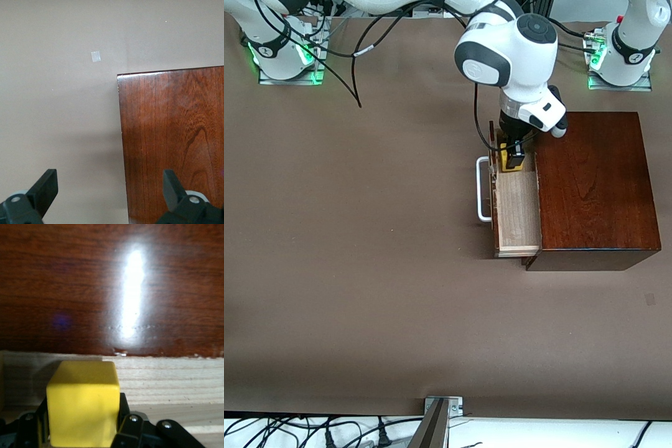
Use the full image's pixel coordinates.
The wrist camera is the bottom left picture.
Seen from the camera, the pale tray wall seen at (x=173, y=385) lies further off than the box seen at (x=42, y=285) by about 13 cm.
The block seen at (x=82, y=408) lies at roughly 12 cm from the camera.
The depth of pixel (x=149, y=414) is 19 cm.
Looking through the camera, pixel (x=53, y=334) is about 9 cm away.
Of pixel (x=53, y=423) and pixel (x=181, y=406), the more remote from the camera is pixel (x=181, y=406).
